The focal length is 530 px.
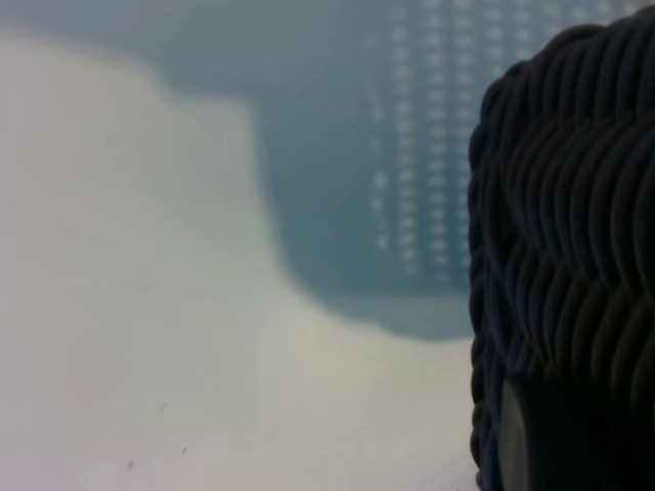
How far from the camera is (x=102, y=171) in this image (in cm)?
12.9

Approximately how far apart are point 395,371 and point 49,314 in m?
0.096

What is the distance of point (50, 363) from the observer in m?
0.141

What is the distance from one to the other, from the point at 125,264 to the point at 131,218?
13 mm

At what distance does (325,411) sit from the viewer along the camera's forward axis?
159mm

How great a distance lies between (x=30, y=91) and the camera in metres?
0.121

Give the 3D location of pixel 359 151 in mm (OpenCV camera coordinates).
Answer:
(7, -21, 137)

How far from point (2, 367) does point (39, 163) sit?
0.056 m

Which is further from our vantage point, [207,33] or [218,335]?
[218,335]

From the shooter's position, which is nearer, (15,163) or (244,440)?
(15,163)

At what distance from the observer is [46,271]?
13.4 cm

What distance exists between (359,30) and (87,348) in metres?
0.108

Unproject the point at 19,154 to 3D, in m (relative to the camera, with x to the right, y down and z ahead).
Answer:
(-0.073, -0.018, 0.125)

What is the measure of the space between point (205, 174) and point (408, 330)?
2.88 inches

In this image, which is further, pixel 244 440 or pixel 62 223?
pixel 244 440

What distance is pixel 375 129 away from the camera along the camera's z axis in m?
0.136

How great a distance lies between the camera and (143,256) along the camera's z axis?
137 millimetres

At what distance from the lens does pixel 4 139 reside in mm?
123

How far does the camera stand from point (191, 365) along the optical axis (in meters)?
0.148

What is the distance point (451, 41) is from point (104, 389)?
130mm

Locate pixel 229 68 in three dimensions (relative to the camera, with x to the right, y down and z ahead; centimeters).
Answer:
(-2.5, -3.9, 12.5)
